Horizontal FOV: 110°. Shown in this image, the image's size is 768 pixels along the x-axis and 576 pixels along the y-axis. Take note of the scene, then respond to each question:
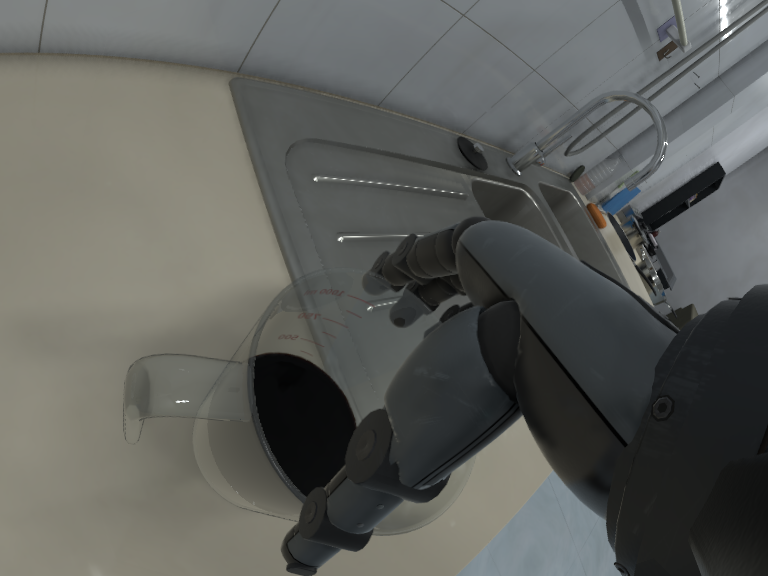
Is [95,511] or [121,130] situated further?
[121,130]

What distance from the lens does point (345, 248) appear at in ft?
1.34

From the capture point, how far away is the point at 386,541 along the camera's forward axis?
0.907 feet

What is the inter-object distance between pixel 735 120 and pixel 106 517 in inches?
104.01

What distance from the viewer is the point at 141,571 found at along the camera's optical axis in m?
0.17

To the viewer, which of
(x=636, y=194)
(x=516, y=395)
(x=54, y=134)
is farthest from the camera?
(x=636, y=194)

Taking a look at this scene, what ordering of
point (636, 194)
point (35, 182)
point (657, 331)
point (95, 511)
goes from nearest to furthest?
point (657, 331)
point (95, 511)
point (35, 182)
point (636, 194)

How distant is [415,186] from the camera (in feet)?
1.80

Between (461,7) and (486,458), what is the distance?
0.58 meters

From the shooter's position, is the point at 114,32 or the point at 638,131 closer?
the point at 114,32

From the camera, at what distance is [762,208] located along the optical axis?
2.92 meters

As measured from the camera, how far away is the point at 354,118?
0.54 metres

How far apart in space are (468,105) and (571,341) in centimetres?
73.5

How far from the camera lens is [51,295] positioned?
0.20m

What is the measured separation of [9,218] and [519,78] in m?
0.79

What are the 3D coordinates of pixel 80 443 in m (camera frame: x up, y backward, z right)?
(-0.094, -0.181, -0.184)

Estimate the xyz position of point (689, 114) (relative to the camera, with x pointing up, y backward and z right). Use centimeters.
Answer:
(59.9, -100.5, 105.4)

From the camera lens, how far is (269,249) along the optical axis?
0.34 meters

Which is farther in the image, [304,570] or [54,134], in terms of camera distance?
[54,134]

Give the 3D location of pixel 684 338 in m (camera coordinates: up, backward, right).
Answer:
(-0.009, -0.054, 0.051)

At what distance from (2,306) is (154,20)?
31.9 centimetres

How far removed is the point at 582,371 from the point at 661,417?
1.7 cm

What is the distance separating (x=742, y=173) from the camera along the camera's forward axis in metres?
3.04
